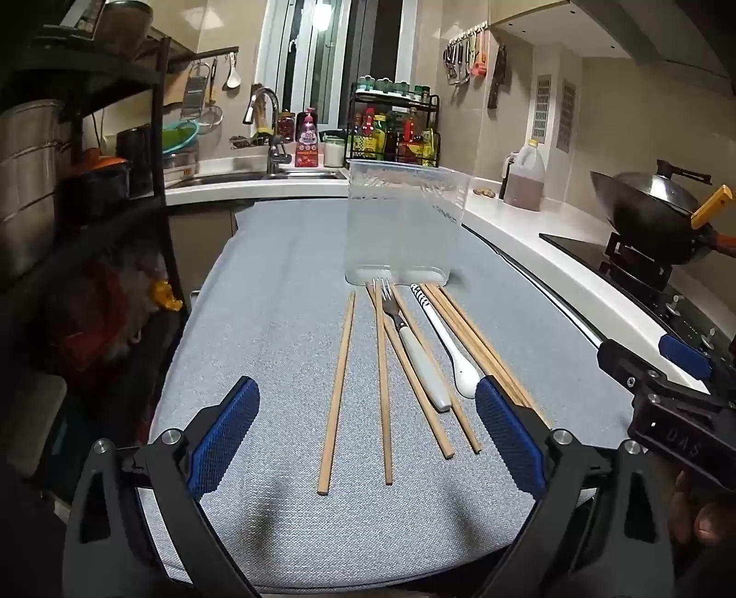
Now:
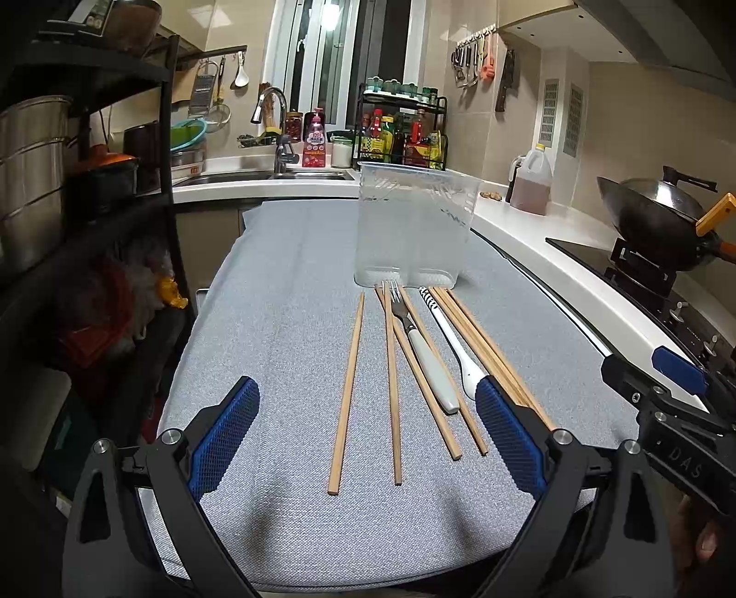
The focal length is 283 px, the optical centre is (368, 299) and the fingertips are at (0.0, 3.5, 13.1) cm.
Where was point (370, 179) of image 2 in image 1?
[359, 177]
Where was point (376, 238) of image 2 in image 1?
[365, 236]
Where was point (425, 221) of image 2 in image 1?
[416, 218]
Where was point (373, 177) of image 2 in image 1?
[362, 175]
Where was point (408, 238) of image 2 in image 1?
[398, 236]
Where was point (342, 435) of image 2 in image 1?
[332, 434]
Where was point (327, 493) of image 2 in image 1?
[317, 493]
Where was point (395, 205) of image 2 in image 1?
[385, 203]
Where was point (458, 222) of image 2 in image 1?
[449, 218]
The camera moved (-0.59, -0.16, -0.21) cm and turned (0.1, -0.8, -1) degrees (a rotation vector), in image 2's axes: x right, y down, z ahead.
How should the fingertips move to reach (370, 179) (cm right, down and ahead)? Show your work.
Match in image 1: (359, 177)
Lens distortion: small
With the camera's turn undone = (359, 177) rotated by (-0.1, 0.8, 1) degrees = (365, 178)
Disparity in x = 365 - 370 = -5 px, too small to triangulate
Estimated depth ≈ 28.9 cm
Right of the camera ≈ 0.2 cm
Down from the camera ≈ -13.1 cm
From the fingertips = (right, down, depth) - fingertips = (0.2, -13.1, 28.9) - (0.0, 3.5, 13.1) = (0.2, -16.6, 15.8) cm
Would the fingertips close on that exact spot? no
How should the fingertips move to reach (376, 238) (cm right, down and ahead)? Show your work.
Match in image 1: (365, 236)
Lens distortion: small
With the camera's turn undone = (365, 236) rotated by (-0.1, 0.8, 1) degrees = (370, 237)
Disparity in x = 370 - 376 = -6 px, too small to triangulate
Estimated depth ≈ 33.2 cm
Right of the camera = (x - centre x) · depth / focal length = (376 - 368) · 33.2 / 283 = 0.9 cm
Down from the camera = (y - centre y) · depth / focal length = (238 - 299) · 33.2 / 283 = -7.2 cm
From the fingertips = (right, down, depth) - fingertips = (0.9, -7.2, 33.2) - (0.0, 3.5, 13.1) = (0.9, -10.7, 20.1) cm
Would the fingertips close on that exact spot? no
